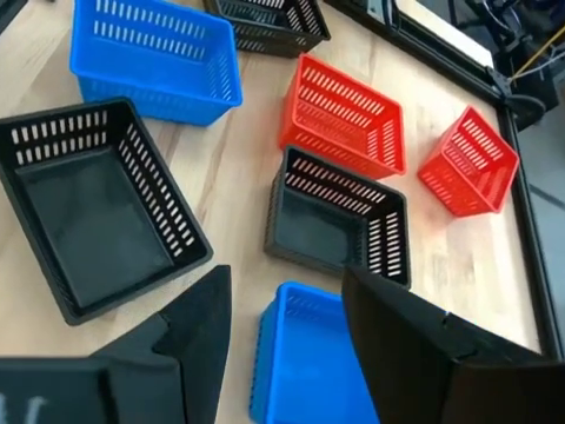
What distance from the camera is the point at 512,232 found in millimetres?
608

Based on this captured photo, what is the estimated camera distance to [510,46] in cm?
311.8

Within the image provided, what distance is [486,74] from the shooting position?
2.489ft

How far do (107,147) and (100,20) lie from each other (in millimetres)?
136

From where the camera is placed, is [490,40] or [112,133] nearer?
[112,133]

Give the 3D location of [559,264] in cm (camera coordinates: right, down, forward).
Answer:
(161.3, 30.7, 235.3)

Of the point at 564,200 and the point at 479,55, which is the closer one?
the point at 479,55

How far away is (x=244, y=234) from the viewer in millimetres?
374

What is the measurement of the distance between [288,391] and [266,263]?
0.116m

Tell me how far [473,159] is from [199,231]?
0.494 meters

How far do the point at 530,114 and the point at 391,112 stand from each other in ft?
1.410

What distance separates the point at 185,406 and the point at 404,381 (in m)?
0.041

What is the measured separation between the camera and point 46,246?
277 mm

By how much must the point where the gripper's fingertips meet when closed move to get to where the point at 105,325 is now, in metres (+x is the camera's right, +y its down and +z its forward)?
(-0.137, 0.067, 0.171)

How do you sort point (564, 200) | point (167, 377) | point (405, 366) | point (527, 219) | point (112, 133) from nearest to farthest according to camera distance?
point (167, 377) < point (405, 366) < point (112, 133) < point (527, 219) < point (564, 200)

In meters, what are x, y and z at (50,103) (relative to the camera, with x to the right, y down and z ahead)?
(-0.210, -0.098, 0.329)

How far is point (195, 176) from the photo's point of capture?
374 mm

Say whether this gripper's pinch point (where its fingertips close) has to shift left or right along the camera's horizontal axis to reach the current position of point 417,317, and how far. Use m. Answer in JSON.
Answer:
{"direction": "right", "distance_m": 0.023}

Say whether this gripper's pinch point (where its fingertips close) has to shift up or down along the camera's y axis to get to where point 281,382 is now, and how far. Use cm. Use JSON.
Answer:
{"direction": "down", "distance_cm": 12.7}

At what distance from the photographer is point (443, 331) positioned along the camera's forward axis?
0.228 ft

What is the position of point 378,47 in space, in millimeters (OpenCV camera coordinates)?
(156, -270, 644)

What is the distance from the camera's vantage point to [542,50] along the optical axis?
302.0cm

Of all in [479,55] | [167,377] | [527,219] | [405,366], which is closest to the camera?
[167,377]

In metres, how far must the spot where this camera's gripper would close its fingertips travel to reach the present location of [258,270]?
0.260

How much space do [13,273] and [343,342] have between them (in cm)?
28.9

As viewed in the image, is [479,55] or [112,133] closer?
[112,133]

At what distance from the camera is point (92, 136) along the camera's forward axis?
31.4cm
